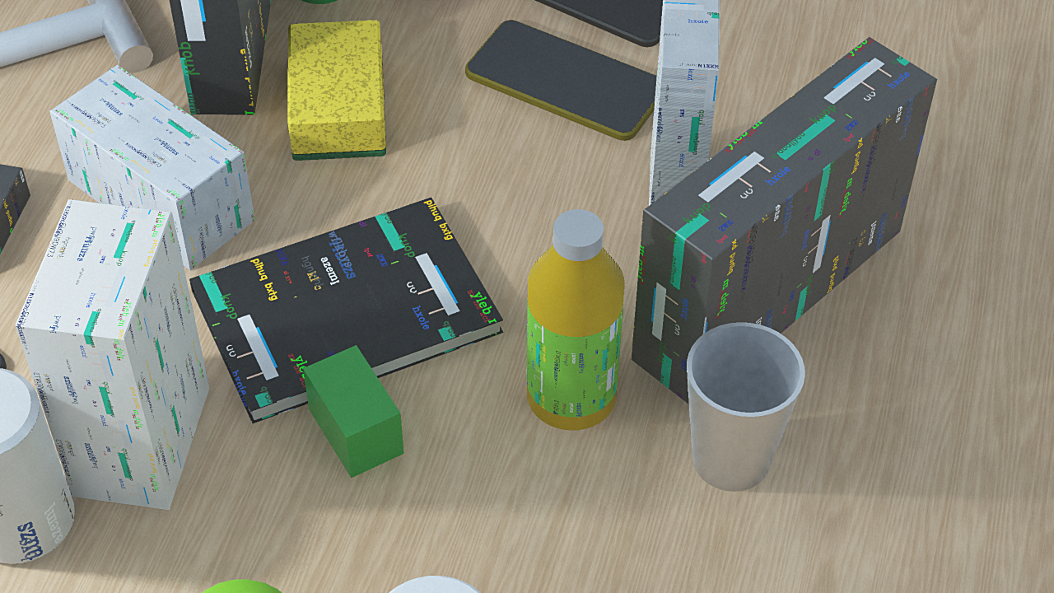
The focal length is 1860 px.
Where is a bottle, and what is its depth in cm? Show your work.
Location: (574, 325)
Opposite edges: (527, 318), (622, 321)
Size in pixels = √((622 − 527)² + (321 − 318)²) = 95 px
Actual size ≈ 5.9 cm
Depth = focal length × actual size / size in pixels = 1860 × 5.9 / 95 = 115.5 cm
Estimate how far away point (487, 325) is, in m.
1.260
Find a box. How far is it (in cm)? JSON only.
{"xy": [116, 352], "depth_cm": 105.6}
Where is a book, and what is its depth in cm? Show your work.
Location: (344, 303)
Opposite edges: (220, 351), (469, 261)
Size in pixels = √((469 − 220)² + (351 − 261)²) = 265 px
Actual size ≈ 18.3 cm
Depth = focal length × actual size / size in pixels = 1860 × 18.3 / 265 = 128.4 cm
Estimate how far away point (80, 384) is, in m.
1.086
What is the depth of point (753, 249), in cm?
115.4
